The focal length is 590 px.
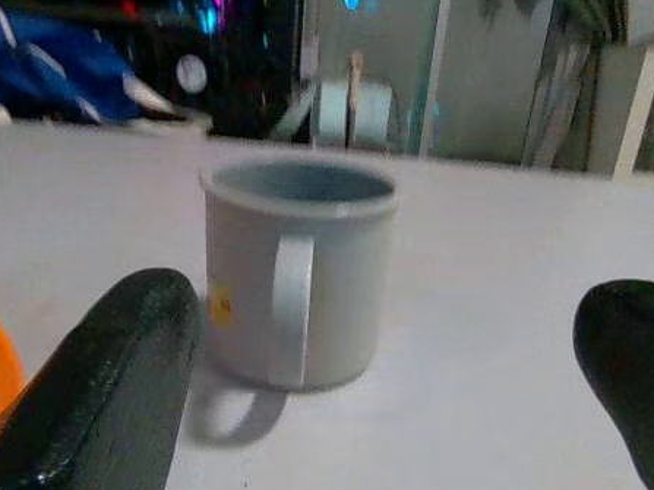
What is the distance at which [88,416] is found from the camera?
6.1 centimetres

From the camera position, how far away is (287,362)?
199 millimetres

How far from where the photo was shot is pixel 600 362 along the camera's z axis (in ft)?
0.31

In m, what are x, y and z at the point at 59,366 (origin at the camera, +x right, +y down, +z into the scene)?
(-0.030, 0.014, 0.066)

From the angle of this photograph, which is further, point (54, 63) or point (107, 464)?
point (54, 63)

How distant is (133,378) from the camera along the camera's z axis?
70 millimetres

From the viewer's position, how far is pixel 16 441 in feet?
0.19

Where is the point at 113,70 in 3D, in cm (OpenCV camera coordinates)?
(-30.2, -24.6, 85.0)

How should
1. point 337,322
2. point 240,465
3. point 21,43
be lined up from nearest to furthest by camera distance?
point 240,465 → point 337,322 → point 21,43

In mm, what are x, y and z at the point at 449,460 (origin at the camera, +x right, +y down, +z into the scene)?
(44, 77, 204)

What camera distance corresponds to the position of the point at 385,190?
0.848 ft

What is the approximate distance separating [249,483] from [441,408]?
85mm

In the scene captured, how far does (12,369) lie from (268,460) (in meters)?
0.09

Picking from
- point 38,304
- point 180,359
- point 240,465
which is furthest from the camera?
point 38,304

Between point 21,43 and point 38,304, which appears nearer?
point 38,304

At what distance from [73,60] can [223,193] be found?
0.72 meters

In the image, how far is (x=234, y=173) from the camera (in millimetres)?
258

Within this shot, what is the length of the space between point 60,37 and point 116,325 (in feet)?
2.84

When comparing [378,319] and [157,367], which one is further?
[378,319]

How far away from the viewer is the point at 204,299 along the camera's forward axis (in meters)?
0.30

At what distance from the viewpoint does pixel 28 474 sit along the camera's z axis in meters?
0.06

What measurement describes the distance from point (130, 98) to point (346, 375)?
0.72 metres

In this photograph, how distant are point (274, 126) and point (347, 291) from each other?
0.78 m
